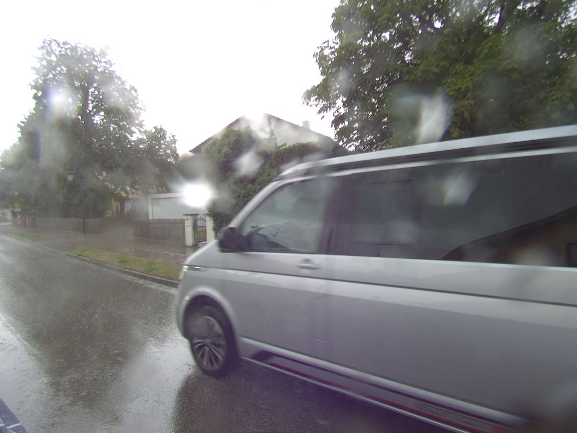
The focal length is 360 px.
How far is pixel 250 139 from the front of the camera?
1366 cm

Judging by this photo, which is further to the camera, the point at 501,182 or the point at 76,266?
the point at 76,266

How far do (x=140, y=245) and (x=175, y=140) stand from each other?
1647 cm

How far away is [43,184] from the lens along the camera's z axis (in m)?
30.8

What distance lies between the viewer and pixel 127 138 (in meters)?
28.9

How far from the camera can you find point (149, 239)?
1747 centimetres

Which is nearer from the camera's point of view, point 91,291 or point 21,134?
point 91,291

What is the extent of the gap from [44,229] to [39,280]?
100ft

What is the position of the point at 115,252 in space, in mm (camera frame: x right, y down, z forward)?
(-6689, 1358, 13530)

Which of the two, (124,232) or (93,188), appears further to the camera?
(93,188)

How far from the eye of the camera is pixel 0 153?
2026 inches

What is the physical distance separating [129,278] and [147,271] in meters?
0.61

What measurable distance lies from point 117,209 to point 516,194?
5323 cm

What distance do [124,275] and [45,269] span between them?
9.69 ft

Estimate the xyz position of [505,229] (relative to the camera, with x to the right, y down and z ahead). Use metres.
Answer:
(1.14, 0.07, 1.96)

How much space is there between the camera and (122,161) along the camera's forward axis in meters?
29.2

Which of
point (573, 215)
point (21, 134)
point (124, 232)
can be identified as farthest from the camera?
point (21, 134)

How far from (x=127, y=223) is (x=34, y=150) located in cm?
1361

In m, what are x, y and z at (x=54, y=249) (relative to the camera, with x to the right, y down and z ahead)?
(-11.65, 1.58, 17.27)

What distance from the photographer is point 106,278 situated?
9102 millimetres

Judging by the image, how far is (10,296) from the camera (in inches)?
268

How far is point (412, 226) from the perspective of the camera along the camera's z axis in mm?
2321

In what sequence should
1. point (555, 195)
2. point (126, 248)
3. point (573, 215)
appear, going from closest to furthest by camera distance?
1. point (555, 195)
2. point (573, 215)
3. point (126, 248)
